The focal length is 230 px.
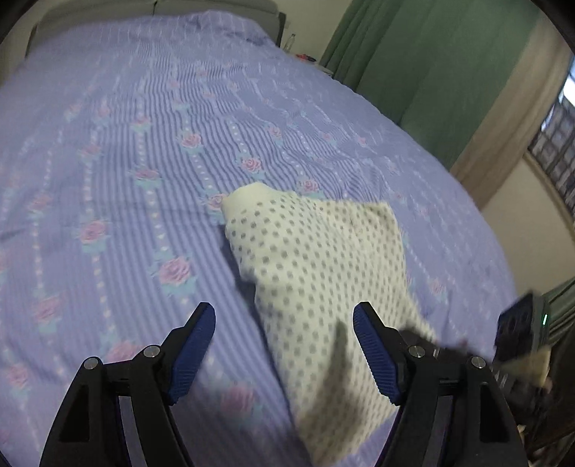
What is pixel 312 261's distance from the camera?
14.1 centimetres

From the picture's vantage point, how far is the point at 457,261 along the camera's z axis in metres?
0.329

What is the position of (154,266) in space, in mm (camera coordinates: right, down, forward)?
(-90, 21, 138)

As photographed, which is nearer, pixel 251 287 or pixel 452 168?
pixel 251 287

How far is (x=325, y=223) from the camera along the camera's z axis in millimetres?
172

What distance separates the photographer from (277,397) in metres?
0.118

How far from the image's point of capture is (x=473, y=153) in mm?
957

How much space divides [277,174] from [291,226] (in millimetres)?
121

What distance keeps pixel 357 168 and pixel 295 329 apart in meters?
0.283

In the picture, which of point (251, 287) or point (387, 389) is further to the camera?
point (251, 287)

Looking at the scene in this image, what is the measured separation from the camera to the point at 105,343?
9.6 centimetres

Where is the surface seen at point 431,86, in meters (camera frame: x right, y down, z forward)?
(0.907, -0.940, 1.031)

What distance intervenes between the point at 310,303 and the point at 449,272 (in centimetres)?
30.1

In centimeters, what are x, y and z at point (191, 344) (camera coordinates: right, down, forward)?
(-3.9, 4.5, 8.1)

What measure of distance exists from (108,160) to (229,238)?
0.514ft

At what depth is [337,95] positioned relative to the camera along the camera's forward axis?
0.594 metres

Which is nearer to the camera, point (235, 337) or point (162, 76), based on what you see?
point (235, 337)

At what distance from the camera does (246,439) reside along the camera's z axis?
0.092 meters

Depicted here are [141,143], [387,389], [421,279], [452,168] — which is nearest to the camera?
[387,389]

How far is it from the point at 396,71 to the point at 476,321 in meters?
1.650

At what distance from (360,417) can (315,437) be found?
0.107 feet

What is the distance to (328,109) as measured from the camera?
450 mm

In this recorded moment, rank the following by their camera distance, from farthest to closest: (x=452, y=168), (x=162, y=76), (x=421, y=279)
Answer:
(x=452, y=168) > (x=162, y=76) > (x=421, y=279)
